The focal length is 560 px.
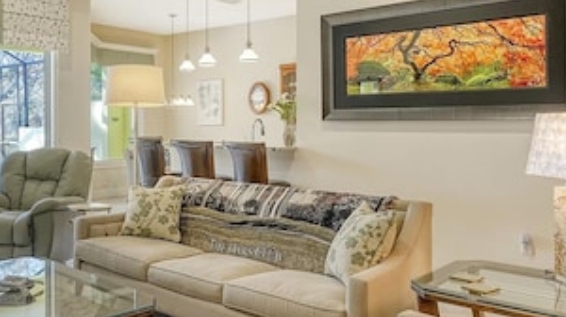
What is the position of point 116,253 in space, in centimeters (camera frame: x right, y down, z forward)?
(-106, 60, 342)

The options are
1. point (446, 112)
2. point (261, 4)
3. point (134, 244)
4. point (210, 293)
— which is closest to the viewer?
point (210, 293)

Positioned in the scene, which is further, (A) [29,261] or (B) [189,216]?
(B) [189,216]

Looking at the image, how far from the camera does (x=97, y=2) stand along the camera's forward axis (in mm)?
7085

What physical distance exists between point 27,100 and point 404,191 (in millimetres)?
4977

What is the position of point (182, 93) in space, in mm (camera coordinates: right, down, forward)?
(-1793, -1143, 9544)

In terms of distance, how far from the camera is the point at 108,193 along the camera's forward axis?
858 centimetres

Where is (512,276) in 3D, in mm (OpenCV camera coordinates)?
(1018, 530, 2783)

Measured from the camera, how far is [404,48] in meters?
4.38

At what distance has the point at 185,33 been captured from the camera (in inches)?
366

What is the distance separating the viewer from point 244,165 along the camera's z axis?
4.71 metres

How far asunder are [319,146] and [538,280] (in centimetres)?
236

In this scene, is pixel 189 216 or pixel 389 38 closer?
pixel 189 216

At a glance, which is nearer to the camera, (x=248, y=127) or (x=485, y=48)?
(x=485, y=48)

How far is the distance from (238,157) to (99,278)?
215cm

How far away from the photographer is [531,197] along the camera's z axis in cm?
393

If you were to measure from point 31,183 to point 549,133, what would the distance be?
397 cm

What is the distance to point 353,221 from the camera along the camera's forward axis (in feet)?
9.81

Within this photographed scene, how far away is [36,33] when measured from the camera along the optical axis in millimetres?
5858

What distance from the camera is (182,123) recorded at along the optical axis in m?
9.58

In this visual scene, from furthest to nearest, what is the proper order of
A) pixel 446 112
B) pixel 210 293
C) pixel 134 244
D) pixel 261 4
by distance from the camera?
pixel 261 4, pixel 446 112, pixel 134 244, pixel 210 293

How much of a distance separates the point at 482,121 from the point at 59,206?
3153mm

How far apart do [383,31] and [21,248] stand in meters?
3.29
